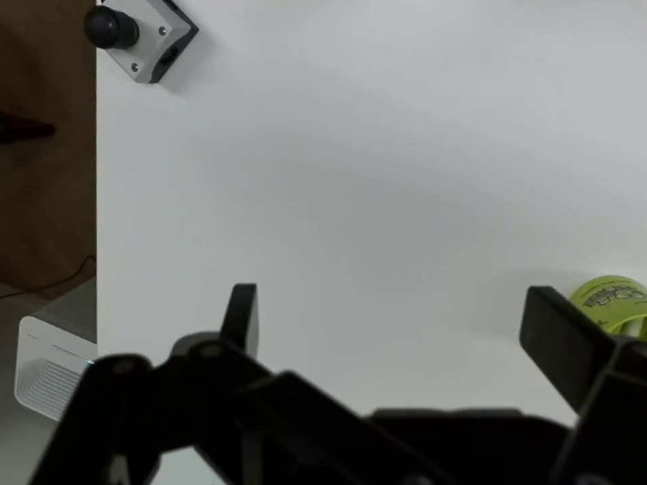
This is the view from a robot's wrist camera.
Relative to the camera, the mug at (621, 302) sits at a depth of 0.464 m.
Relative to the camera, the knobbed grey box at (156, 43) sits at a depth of 0.500 m.
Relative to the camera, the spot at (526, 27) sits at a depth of 0.472 m.
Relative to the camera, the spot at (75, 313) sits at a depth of 1.059 m.
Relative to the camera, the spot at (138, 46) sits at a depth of 0.505 m.
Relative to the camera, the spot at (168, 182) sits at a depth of 0.591 m.
